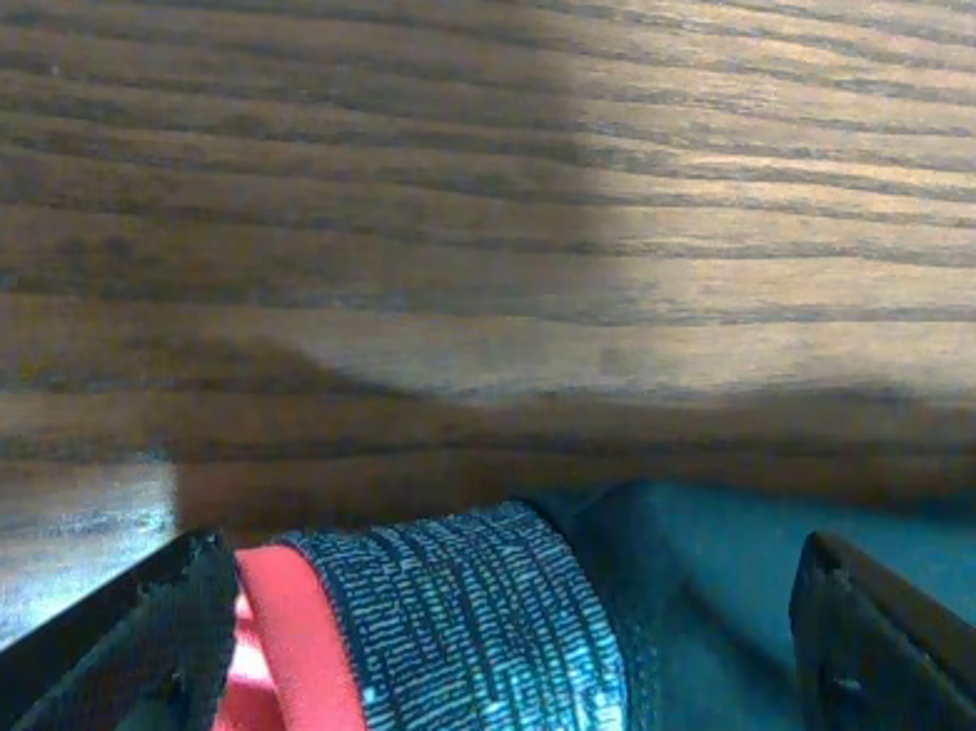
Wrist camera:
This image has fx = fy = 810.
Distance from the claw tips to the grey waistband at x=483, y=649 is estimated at 1.3 centimetres.
